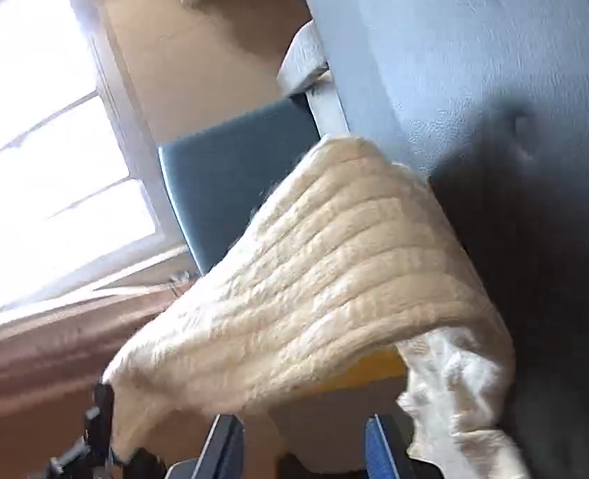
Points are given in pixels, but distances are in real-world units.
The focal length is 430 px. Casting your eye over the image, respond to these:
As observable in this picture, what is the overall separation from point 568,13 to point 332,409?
1225 mm

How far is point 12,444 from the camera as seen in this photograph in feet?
4.264

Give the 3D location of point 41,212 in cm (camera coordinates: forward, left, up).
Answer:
(132.3, 87.1, 12.2)

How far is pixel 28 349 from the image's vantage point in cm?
115.5

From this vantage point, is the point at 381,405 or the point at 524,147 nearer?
the point at 524,147

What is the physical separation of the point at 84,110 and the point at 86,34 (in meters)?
0.253

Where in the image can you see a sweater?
(313, 281)

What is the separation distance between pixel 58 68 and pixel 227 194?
31.69 inches

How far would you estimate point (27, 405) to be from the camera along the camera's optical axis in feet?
4.044

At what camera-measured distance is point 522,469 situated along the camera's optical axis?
16.3 cm

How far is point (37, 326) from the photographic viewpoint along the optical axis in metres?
1.167

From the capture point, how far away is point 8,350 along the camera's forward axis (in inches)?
45.24

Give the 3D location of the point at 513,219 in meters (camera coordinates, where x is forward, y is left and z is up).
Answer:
(0.132, -0.073, 0.009)

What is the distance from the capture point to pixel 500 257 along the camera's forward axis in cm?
15.0

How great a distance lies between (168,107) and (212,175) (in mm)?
364

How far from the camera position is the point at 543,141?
0.330 feet

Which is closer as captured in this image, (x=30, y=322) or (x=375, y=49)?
(x=375, y=49)

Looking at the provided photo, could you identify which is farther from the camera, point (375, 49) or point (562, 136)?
point (375, 49)
